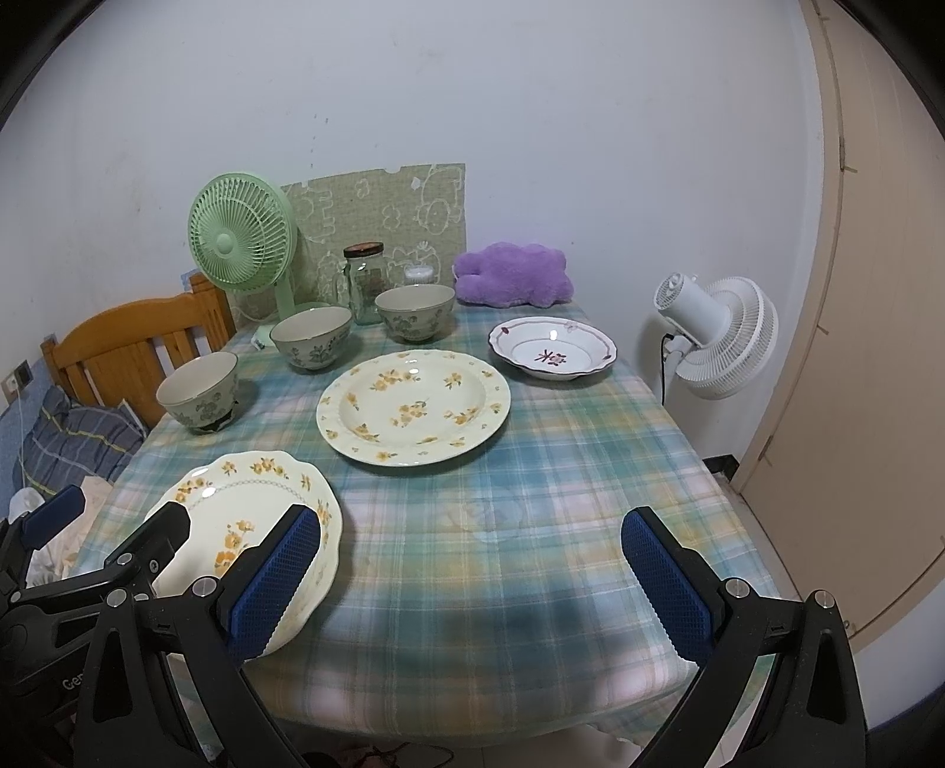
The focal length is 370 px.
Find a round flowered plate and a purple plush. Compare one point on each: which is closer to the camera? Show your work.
Round flowered plate: pixel (418, 406), depth ≈ 41.0 cm
Purple plush: pixel (503, 273), depth ≈ 64.0 cm
Comparison: 41.0 < 64.0
Closer to the camera: round flowered plate
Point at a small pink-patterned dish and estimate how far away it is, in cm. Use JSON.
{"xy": [549, 348], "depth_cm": 51.9}
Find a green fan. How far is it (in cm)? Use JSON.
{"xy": [241, 225], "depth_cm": 41.4}
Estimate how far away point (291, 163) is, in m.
0.544
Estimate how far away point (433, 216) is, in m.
0.647
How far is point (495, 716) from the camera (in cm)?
15.8
